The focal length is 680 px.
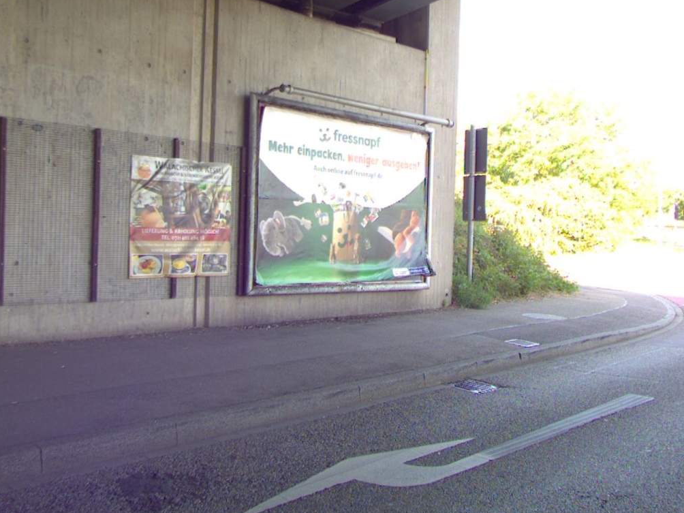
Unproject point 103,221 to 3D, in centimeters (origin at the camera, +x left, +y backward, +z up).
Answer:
(287, -805, 41)

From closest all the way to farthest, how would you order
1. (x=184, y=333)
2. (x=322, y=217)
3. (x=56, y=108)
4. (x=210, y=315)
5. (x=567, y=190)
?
(x=56, y=108)
(x=184, y=333)
(x=210, y=315)
(x=322, y=217)
(x=567, y=190)

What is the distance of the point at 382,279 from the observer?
11177 millimetres

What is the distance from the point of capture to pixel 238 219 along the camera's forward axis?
368 inches

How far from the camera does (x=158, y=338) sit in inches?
315

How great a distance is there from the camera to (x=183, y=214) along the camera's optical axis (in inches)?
343

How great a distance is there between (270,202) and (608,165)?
50732 millimetres

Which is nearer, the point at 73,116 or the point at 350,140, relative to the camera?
the point at 73,116

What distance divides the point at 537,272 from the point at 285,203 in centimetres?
768

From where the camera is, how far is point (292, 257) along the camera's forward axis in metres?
9.87

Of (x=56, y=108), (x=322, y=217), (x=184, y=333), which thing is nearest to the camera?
(x=56, y=108)

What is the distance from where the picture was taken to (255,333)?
8.69 meters

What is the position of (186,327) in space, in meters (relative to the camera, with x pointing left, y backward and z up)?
(2.05, -8.87, -0.90)

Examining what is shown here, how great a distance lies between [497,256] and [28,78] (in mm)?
11208

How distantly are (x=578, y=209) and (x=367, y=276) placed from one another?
42.4m

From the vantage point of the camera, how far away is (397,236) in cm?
1141

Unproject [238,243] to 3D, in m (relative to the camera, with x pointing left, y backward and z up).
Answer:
(1.44, -9.34, 0.17)

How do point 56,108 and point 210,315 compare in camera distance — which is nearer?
point 56,108

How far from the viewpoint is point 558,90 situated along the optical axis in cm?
6021

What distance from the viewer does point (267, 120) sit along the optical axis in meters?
9.48

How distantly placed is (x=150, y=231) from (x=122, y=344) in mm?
1521

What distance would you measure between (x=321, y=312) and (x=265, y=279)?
1266 millimetres

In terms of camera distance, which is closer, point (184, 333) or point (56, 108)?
point (56, 108)
